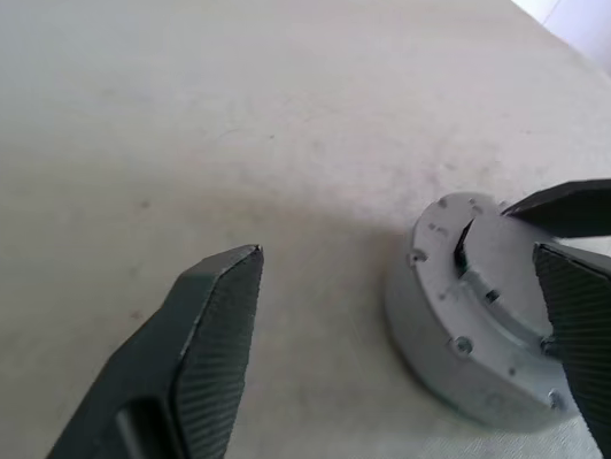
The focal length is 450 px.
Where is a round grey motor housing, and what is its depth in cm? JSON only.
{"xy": [466, 311], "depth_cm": 15.0}
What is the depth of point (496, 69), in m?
0.42
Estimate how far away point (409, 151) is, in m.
0.26
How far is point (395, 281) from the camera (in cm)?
16.5
